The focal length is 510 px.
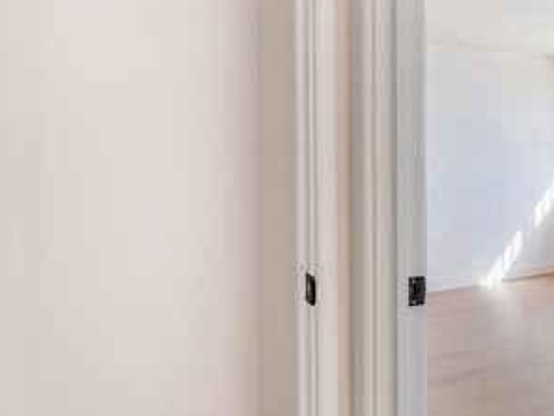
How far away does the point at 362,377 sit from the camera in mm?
1051

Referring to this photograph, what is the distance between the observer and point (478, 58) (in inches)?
172

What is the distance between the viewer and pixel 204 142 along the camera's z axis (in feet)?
5.48

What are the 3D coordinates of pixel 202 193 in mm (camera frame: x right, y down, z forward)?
(-216, -56, 1687)

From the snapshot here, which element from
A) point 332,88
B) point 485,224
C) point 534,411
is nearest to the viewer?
point 332,88

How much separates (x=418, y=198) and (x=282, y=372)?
29.1 inches

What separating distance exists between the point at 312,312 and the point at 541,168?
4.47m

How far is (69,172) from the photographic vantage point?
5.27ft

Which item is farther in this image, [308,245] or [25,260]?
[25,260]

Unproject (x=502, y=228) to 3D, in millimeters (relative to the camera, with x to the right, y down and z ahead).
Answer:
(2185, 203, 4624)

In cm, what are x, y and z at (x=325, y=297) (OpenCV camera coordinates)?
(11, 18, 109)

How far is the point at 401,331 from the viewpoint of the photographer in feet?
3.31

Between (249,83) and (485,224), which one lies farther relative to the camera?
(485,224)

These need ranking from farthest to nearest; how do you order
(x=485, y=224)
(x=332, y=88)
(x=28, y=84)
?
(x=485, y=224)
(x=28, y=84)
(x=332, y=88)

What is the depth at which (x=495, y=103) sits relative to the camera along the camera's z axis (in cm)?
448

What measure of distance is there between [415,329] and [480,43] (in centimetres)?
402

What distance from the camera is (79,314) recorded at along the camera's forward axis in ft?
5.44

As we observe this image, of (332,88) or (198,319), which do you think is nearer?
(332,88)

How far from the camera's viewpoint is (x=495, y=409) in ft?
7.92

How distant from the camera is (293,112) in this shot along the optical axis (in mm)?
1263

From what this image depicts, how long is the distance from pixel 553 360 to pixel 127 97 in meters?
2.74

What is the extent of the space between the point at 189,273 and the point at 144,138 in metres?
0.44

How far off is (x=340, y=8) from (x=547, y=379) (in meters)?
2.52
